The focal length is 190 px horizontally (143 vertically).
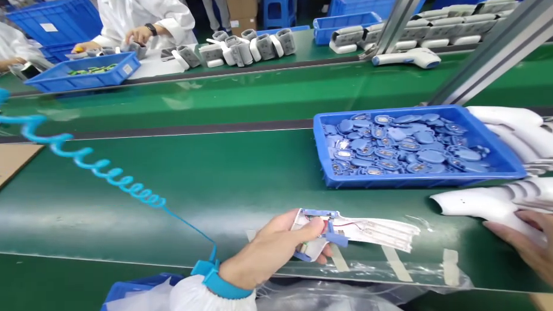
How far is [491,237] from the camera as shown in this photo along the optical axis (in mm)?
304

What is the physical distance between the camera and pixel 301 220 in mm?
281

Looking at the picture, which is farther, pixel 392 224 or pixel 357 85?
pixel 357 85

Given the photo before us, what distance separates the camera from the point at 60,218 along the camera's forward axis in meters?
0.327

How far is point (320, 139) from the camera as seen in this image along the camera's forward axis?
335 mm

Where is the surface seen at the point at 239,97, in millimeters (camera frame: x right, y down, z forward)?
(-251, -508, 1224)

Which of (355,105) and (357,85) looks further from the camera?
(355,105)

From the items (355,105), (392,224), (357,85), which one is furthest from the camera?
(355,105)

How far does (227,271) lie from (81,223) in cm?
36.0

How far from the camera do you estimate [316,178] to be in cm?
36.7

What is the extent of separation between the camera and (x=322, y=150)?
0.323 metres

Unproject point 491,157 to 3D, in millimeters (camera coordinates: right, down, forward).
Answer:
(310, 4, 319)

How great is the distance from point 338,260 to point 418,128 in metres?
0.315

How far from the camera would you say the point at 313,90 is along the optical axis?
0.855 m

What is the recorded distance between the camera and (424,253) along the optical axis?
0.286 meters

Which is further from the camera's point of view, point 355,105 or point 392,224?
point 355,105

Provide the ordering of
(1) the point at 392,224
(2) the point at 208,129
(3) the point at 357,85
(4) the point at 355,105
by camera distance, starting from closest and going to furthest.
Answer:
(1) the point at 392,224, (2) the point at 208,129, (3) the point at 357,85, (4) the point at 355,105

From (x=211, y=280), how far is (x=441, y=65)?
787 mm

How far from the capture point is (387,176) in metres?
0.294

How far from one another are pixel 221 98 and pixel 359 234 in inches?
51.35

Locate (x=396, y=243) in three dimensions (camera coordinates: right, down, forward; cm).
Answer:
(14.4, 14.2, 24.6)

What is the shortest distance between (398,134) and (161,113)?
1632 mm

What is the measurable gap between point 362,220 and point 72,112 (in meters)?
2.046
